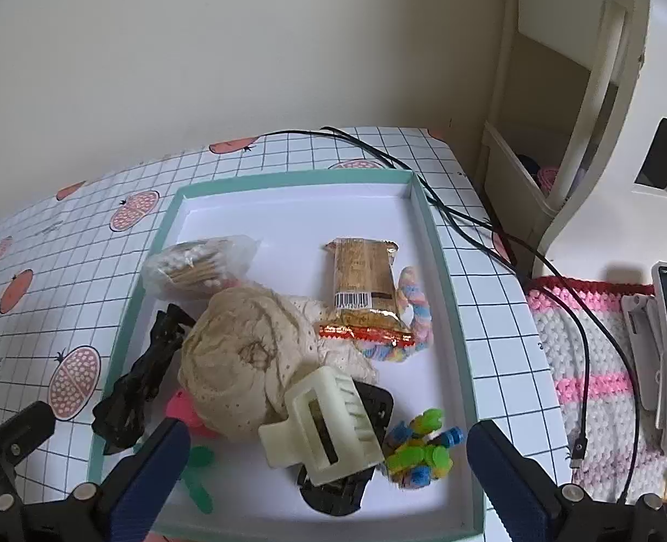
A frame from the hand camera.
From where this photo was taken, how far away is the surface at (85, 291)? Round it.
Approximately 27 centimetres.
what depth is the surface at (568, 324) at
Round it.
Approximately 23 centimetres.
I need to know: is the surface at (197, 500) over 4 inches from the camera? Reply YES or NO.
YES.
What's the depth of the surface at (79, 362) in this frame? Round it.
Approximately 22 centimetres.
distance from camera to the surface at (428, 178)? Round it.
Approximately 34 centimetres.
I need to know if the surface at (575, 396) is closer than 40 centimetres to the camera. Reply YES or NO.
YES.
